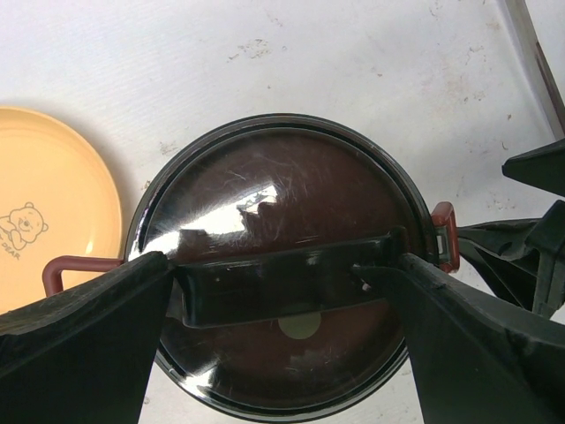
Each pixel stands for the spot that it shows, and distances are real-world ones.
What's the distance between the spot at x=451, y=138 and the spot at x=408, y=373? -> Somewhere around 228 millimeters.
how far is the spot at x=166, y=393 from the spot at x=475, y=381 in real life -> I'd say 339 millimeters.
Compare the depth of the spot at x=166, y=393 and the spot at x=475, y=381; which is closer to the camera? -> The spot at x=475, y=381 is nearer.
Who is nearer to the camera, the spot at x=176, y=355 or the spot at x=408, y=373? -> The spot at x=176, y=355 is nearer.
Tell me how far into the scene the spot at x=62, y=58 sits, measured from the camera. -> It's about 351 millimeters away.
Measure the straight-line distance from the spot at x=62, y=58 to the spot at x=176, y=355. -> approx 307 millimeters
